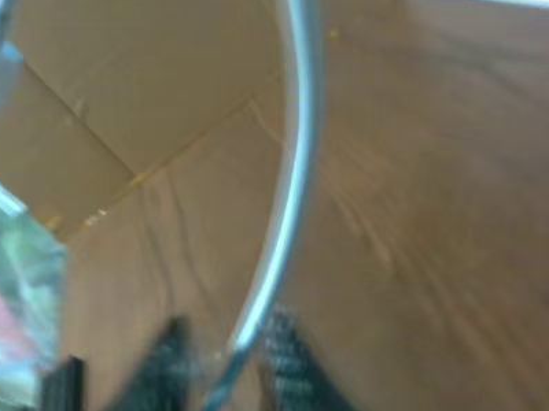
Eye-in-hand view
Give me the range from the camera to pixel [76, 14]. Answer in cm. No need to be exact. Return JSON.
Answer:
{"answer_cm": 68}
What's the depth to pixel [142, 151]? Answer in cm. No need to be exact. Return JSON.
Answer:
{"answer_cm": 83}
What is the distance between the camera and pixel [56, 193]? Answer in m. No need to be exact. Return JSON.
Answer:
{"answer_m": 0.82}
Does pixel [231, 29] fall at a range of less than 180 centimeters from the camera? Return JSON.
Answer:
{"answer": true}
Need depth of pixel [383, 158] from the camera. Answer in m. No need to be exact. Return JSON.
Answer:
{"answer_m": 0.54}
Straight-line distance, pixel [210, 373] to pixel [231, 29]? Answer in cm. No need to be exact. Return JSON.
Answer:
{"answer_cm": 58}
